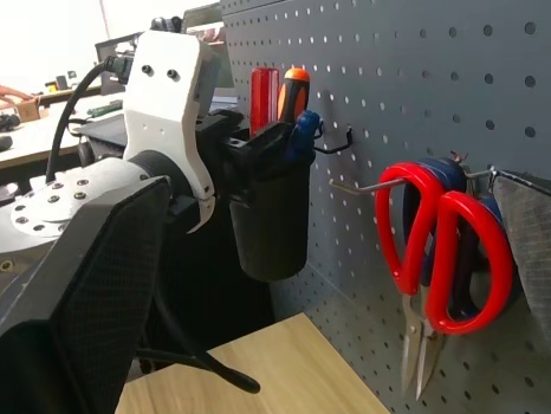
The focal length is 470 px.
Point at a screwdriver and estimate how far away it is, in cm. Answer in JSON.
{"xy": [296, 86], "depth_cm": 34.7}
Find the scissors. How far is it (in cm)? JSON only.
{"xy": [448, 211], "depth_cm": 23.7}
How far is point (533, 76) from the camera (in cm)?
21.6
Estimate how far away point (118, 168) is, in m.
0.256
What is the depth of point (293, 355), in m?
0.530
